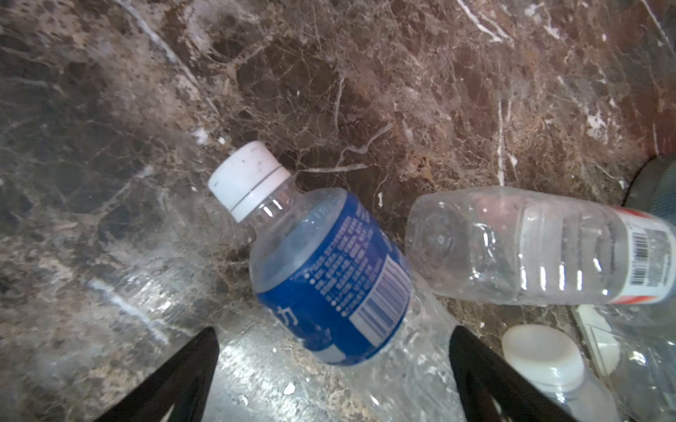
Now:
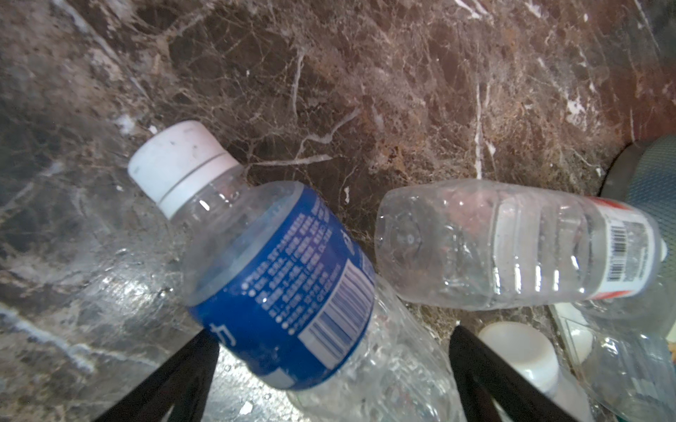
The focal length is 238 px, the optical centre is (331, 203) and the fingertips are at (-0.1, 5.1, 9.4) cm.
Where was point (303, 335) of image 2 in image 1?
[353, 317]
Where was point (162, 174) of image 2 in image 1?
[235, 186]
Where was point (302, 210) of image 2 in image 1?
[348, 213]
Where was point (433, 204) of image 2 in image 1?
[460, 210]
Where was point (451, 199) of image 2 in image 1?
[476, 205]
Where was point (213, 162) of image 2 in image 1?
[273, 175]
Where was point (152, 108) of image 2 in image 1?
[222, 123]
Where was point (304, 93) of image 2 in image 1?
[344, 110]
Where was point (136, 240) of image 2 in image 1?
[205, 233]
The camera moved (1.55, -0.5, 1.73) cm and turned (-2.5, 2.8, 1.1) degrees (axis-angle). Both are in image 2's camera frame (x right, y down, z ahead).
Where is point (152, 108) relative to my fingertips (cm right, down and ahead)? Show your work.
Same point in image 1: (222, 123)
Lens distortion: small
With the camera's turn undone = (222, 123) rotated by (2.5, -2.8, -1.1) degrees = (204, 111)
Shift in x = 204 - 152 = 52 px
Pixels from centre = 204 - 331 = -127 px
Depth = (focal length · move right - pixels from centre · move ahead) / shift = (238 · 1.55 - (-127) · 1.73) / 52 = (368.9 - (-219.71)) / 52 = 588.61 / 52 = 11.3 cm
Right of the camera ≈ -8.5 cm
Down from the camera ≈ -4.2 cm
Offset = (right, down, depth) - fingertips = (-8.5, -4.2, 11.3) - (-0.1, 5.1, 9.4) = (-8.4, -9.3, 1.9) cm
Between the fingers? no
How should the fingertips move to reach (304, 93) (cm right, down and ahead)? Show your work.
Same point in image 1: (344, 110)
Lens distortion: small
With the camera's turn undone = (344, 110) rotated by (2.5, -2.8, -1.1) degrees = (331, 98)
Shift in x = 331 - 304 = 27 px
Pixels from centre = 331 - 331 = 0 px
Depth = (focal length · move right - pixels from centre · move ahead) / shift = (238 · 1.55 - 0 · 1.73) / 27 = (368.9 - 0) / 27 = 368.9 / 27 = 13.7 cm
Right of the camera ≈ -1.5 cm
Down from the camera ≈ -5.9 cm
Offset = (right, down, depth) - fingertips = (-1.5, -5.9, 13.7) - (-0.1, 5.1, 9.4) = (-1.4, -11.0, 4.3) cm
Between the fingers? no
